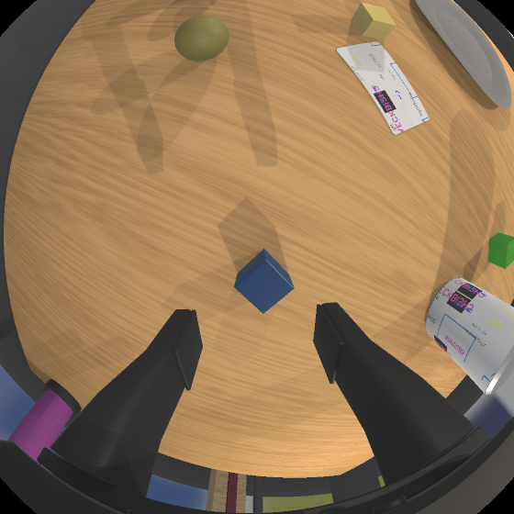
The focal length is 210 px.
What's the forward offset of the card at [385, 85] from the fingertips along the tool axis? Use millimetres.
57
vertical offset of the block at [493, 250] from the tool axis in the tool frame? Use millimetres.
up 28
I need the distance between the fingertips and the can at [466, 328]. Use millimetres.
178
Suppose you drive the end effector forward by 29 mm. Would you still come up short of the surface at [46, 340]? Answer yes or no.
Yes
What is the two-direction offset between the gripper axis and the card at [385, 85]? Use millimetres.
right 106 and up 161
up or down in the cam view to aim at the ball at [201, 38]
up
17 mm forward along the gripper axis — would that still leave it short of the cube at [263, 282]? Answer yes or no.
Yes
